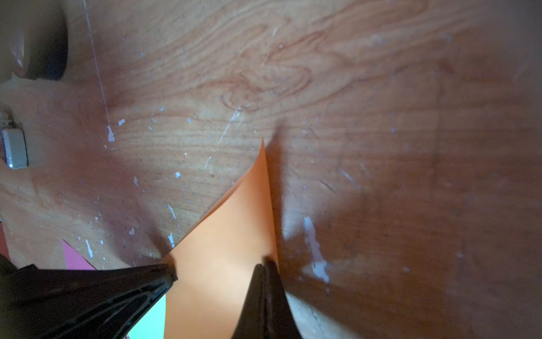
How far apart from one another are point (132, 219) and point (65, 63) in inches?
5.97

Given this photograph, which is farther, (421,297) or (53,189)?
(53,189)

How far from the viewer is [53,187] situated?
0.238m

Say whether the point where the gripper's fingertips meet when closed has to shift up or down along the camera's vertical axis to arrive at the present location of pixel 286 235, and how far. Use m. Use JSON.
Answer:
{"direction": "up", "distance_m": 0.019}

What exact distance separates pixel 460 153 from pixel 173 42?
0.461ft

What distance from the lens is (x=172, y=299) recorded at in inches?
5.59

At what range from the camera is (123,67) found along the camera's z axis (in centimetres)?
13.6

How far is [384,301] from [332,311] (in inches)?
0.91

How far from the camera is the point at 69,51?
0.564 feet

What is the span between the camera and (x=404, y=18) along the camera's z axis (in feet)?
0.202

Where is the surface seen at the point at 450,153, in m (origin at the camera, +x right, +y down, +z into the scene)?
(0.059, -0.004, 0.061)

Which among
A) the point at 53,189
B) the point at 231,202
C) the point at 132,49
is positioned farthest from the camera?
the point at 53,189

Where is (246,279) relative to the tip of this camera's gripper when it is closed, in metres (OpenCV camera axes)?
(-0.011, 0.007, 0.009)

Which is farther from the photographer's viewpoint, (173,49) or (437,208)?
(173,49)

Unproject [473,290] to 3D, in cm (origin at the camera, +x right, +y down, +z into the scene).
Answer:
(6.8, 3.8, 6.2)

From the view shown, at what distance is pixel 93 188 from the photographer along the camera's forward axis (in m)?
0.185

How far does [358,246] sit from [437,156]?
0.135 ft

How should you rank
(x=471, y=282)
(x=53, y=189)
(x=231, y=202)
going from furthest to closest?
1. (x=53, y=189)
2. (x=231, y=202)
3. (x=471, y=282)

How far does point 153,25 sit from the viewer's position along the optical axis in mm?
116

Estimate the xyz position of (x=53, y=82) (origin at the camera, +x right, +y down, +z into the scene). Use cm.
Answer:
(-22.0, -8.1, 19.6)

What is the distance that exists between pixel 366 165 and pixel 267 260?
6.3 centimetres

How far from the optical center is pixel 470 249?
0.061 metres

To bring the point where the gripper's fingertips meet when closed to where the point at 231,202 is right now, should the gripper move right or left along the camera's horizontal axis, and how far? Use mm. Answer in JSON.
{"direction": "left", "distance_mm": 19}

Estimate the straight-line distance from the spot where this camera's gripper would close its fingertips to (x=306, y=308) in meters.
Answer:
0.024

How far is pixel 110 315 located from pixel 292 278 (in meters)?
0.118

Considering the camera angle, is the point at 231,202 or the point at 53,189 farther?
the point at 53,189

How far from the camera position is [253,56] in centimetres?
8.8
